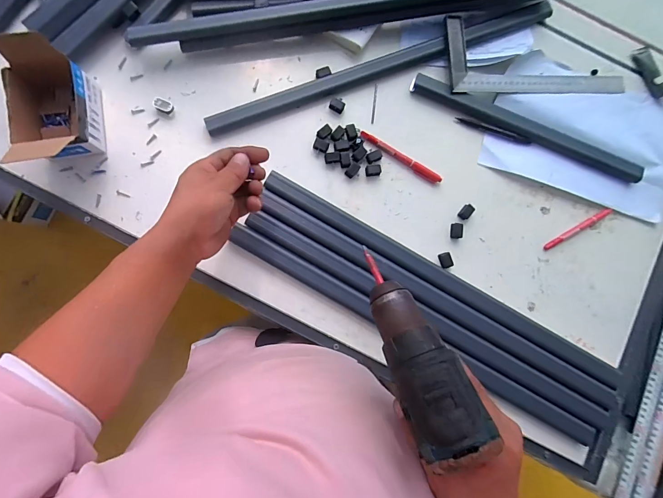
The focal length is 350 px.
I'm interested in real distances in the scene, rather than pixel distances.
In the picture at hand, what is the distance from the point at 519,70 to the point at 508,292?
1.116ft

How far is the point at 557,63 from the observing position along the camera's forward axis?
0.562 meters

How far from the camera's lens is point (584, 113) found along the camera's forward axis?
552 mm

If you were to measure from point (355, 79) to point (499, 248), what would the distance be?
33.4 cm

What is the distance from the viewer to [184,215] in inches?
12.71

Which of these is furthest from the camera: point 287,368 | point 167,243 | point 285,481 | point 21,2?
point 21,2

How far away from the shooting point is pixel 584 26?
55.5 cm

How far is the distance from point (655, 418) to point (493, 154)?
488 millimetres

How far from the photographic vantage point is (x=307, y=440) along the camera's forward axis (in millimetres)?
281

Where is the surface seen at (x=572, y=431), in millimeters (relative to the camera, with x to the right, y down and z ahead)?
(340, 257, 524)

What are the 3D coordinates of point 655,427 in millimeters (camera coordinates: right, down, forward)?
(506, 277, 585)

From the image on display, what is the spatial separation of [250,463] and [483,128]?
0.536 meters

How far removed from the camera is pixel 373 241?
1.655 ft

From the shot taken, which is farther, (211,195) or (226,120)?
(226,120)

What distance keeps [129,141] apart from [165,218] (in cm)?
24.4

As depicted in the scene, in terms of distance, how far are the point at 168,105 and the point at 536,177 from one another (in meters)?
0.562

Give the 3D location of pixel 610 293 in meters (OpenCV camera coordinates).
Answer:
(0.411, 0.064, 0.539)

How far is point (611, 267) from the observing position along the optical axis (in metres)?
0.541

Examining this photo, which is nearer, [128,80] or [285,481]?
[285,481]

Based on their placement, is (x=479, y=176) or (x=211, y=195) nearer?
(x=211, y=195)

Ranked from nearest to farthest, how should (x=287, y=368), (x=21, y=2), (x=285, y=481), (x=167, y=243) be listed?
(x=285, y=481)
(x=167, y=243)
(x=287, y=368)
(x=21, y=2)

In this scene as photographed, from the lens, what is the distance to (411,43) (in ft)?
1.733

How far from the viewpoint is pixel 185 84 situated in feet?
1.626
